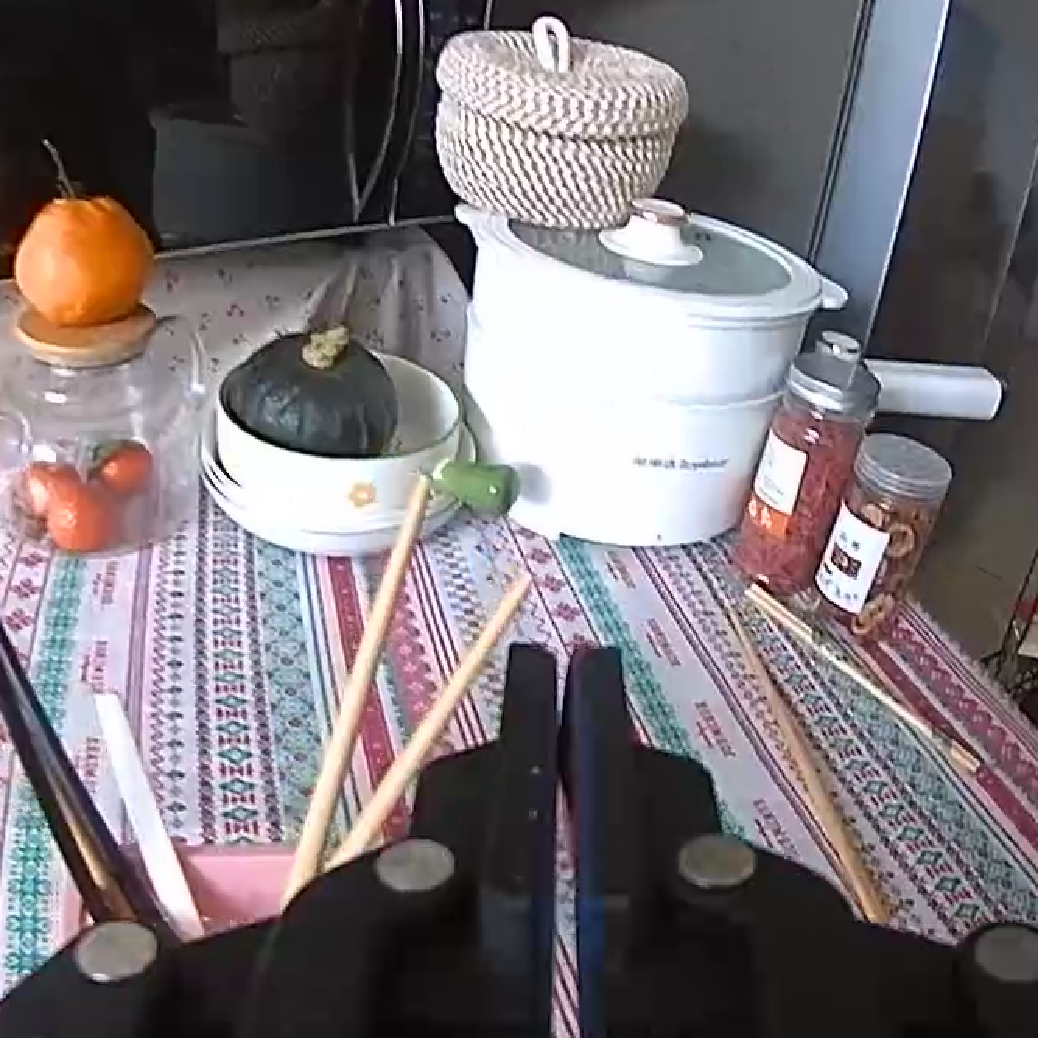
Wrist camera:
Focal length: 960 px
Comparing the dark squash and the white pot at pixel x=624, y=363, the physically smaller object is the dark squash.
If the robot picked up the dark squash, it would carry it to the white pot at pixel x=624, y=363 by moving it to the right in the frame.
